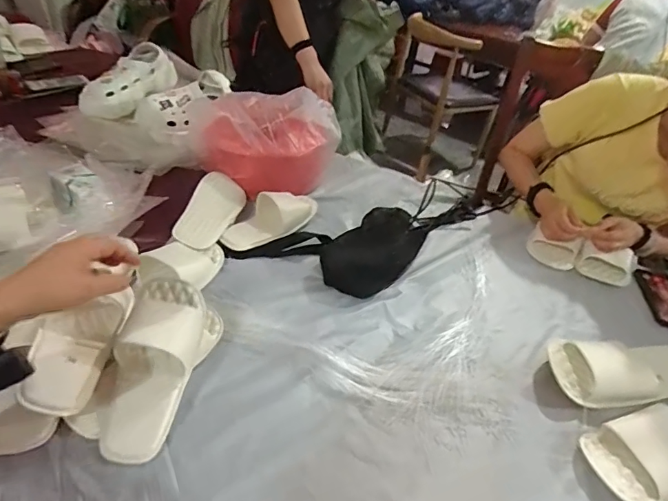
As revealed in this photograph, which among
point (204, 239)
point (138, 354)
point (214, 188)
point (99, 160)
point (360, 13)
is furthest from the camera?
point (360, 13)

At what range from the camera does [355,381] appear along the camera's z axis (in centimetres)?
65.1

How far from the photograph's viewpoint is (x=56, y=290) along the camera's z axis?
1.449 feet

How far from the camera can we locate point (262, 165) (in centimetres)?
98.0

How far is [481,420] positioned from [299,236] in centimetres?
43.9

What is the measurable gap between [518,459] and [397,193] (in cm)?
61.1

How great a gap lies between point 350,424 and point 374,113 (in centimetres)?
233.9

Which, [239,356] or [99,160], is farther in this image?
[99,160]

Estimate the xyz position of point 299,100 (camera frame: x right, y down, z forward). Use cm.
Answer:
(-7.7, -33.1, 101.7)

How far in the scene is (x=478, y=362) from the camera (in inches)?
27.16

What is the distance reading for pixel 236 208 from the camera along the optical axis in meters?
0.92

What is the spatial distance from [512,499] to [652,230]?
741mm

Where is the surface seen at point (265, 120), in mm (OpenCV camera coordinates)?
(-149, -283, 996)

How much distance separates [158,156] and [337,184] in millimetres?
433

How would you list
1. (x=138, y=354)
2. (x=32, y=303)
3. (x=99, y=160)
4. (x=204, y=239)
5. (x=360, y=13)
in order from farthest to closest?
(x=360, y=13), (x=99, y=160), (x=204, y=239), (x=138, y=354), (x=32, y=303)

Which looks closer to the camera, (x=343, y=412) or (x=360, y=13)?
(x=343, y=412)

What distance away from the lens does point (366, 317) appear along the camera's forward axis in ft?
2.46

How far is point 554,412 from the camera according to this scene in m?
0.65

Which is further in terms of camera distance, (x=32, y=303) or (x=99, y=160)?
(x=99, y=160)

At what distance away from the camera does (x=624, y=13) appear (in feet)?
7.27

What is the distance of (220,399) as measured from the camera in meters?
0.62

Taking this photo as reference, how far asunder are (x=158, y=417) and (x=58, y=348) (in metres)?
0.15

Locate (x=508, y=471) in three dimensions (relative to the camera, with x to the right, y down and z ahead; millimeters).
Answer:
(215, 272, 566)
